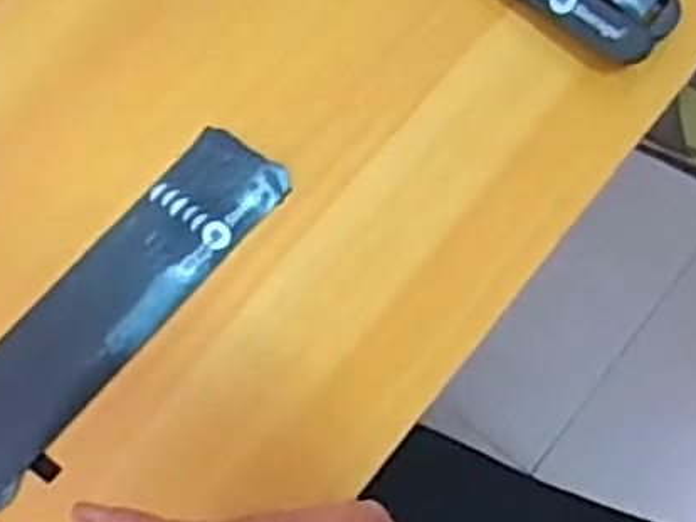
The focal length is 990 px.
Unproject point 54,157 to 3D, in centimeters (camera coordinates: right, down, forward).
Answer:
(-14.3, -5.1, 48.3)

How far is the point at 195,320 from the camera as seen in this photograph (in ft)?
1.473

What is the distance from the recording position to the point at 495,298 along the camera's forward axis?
1.448ft

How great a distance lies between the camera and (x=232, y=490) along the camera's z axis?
42.0 centimetres

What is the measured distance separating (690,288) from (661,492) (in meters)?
0.193

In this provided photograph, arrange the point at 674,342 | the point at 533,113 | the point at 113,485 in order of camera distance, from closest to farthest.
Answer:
the point at 113,485
the point at 533,113
the point at 674,342

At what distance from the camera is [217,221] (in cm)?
46.0

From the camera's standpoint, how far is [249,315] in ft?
1.473

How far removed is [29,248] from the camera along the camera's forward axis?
0.472 meters

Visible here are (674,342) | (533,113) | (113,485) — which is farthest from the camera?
(674,342)

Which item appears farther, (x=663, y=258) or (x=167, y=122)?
(x=663, y=258)

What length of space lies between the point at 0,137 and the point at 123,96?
63 mm

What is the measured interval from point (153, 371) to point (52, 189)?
0.107m

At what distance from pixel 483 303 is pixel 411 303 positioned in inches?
1.28

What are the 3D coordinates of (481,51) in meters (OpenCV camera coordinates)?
(0.067, -0.104, 0.489)

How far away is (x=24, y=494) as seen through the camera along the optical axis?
427mm

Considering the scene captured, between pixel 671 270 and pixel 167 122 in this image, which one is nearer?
pixel 167 122

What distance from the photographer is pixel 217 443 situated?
428mm

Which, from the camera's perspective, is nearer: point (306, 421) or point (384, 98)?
point (306, 421)

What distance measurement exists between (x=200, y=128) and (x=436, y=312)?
14.7 centimetres

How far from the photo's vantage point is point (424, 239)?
0.457m

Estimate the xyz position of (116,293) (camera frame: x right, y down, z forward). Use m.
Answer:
(-0.105, 0.015, 0.453)

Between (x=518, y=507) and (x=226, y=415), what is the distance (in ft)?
0.611
